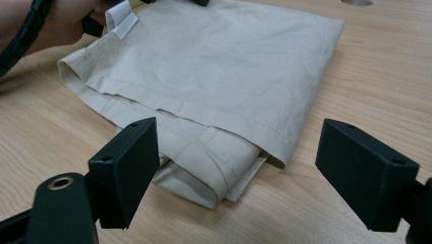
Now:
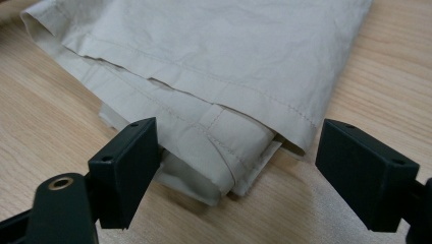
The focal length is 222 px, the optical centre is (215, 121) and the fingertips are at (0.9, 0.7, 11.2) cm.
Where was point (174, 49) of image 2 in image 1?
[177, 87]
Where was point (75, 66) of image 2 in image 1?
[95, 101]
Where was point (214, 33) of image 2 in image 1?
[209, 74]
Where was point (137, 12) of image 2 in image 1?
[146, 59]
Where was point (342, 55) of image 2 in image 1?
[311, 89]
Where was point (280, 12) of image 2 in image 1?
[260, 58]
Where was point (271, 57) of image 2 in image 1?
[254, 91]
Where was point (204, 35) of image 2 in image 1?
[201, 76]
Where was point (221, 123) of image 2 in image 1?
[216, 141]
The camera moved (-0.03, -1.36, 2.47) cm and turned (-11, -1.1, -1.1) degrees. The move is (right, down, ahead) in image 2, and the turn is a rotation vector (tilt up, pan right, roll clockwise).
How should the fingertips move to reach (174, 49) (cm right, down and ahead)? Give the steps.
Same point in image 1: (177, 87)
Lens distortion: small
Corrected for the turn = (177, 87) rotated by (11, 1.1, 1.1) degrees = (181, 41)
Parallax in y = 41 - 49 = -8 px, too small to triangulate
Estimated depth ~ 13.0 cm
Right of the camera = (x - centre x) * depth / focal length = (174 - 215) * 13.0 / 222 = -2.4 cm
Down from the camera = (y - centre y) * depth / focal length = (49 - 121) * 13.0 / 222 = -4.2 cm
Offset = (right, down, depth) - fingertips = (-2.4, -4.2, 13.0) - (0.9, 0.7, 11.2) = (-3.3, -4.9, 1.8) cm
Between the fingers? no
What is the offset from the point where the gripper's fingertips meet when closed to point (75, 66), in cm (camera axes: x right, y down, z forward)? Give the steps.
Same point in image 1: (95, 101)
Lens distortion: small
Corrected for the turn = (95, 101) rotated by (11, 1.1, 1.1) degrees = (97, 55)
Parallax in x = 97 - 75 = 22 px
Pixels from centre = 97 - 215 = -118 px
Depth = (focal length * move right - pixels from centre * move ahead) / parallax = (222 * (-0.03) - (-118) * 2.47) / 22 = (-6.66 - (-291.46)) / 22 = 284.8 / 22 = 12.9 cm
Right of the camera = (x - centre x) * depth / focal length = (75 - 215) * 12.9 / 222 = -8.1 cm
Down from the camera = (y - centre y) * depth / focal length = (66 - 121) * 12.9 / 222 = -3.2 cm
Offset = (right, down, depth) - fingertips = (-8.1, -3.2, 12.9) - (0.9, 0.7, 11.2) = (-9.0, -3.9, 1.7) cm
Between the fingers? no
